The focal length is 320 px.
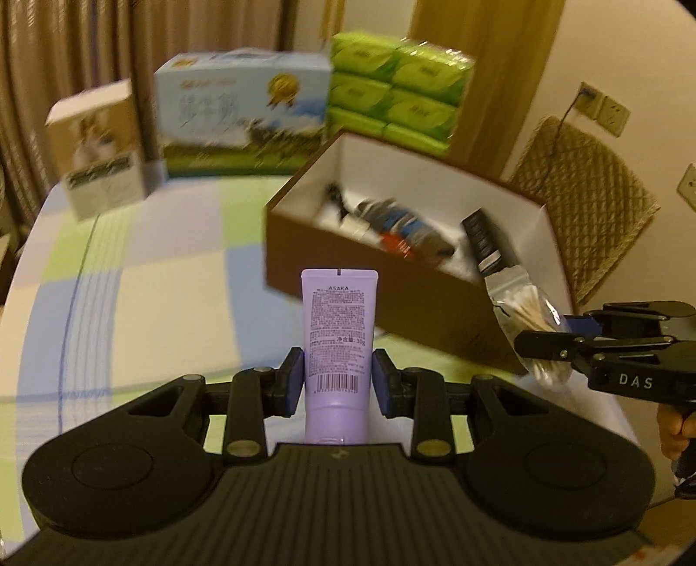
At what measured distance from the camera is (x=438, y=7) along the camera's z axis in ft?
1.547

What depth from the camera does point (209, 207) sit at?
464mm

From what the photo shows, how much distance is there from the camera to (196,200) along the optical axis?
0.470 metres

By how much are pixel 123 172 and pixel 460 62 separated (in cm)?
57.5

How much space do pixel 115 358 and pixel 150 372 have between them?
49 mm

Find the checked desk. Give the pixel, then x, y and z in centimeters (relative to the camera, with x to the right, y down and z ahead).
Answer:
(131, 304), at (-24.9, 3.3, 33.0)

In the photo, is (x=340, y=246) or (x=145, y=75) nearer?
(x=340, y=246)

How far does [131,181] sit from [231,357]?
0.331 m

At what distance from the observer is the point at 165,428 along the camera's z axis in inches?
2.42

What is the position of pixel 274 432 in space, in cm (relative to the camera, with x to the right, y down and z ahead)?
(-6.1, 14.4, 27.2)

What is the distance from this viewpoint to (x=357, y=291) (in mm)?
169

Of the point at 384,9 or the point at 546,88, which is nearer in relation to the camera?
the point at 384,9

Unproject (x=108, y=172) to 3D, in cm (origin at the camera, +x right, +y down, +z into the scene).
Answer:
(-34.7, -15.7, 37.8)

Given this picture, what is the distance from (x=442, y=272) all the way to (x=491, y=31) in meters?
0.699

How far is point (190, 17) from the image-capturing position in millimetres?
823

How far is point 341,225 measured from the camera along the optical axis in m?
0.471

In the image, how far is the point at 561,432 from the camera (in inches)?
2.20

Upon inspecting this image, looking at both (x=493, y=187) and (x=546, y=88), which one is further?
(x=546, y=88)
